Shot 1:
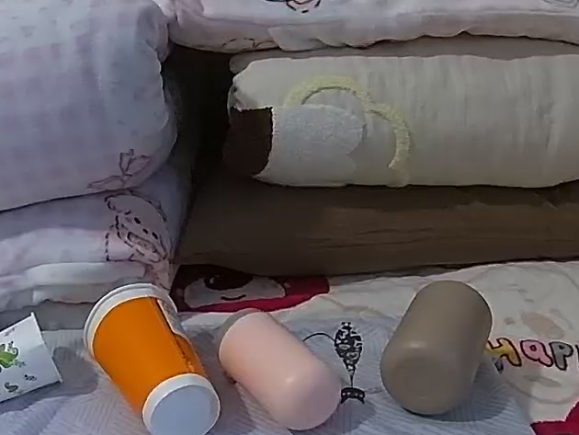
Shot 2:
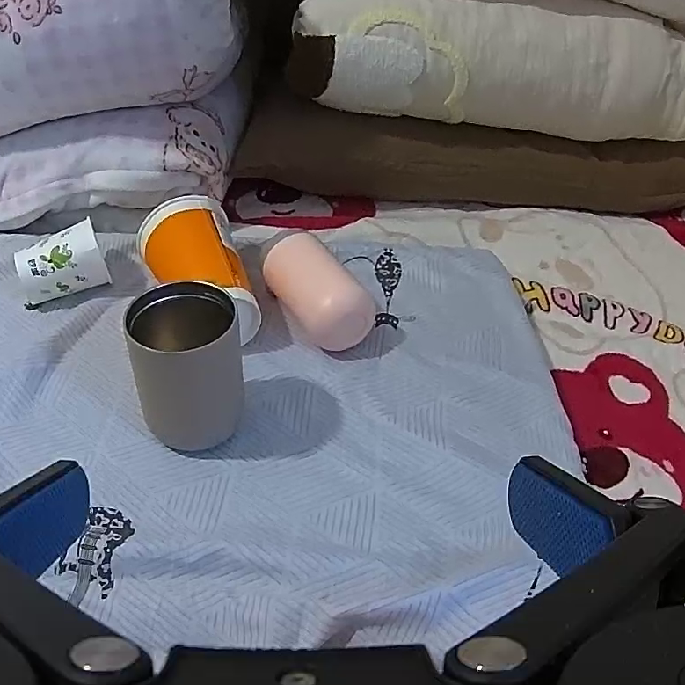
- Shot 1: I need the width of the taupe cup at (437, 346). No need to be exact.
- Roughly 7 cm.
